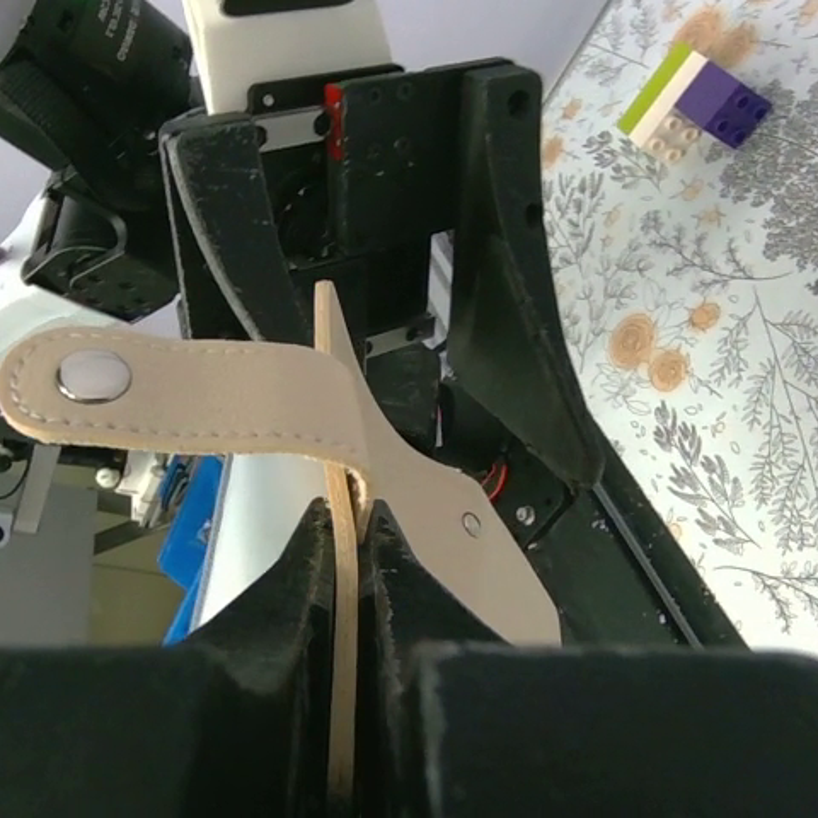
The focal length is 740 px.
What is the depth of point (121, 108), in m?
0.242
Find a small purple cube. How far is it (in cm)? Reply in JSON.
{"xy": [721, 106], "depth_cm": 44.0}
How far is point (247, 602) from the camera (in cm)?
9.0
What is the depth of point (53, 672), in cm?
3.3
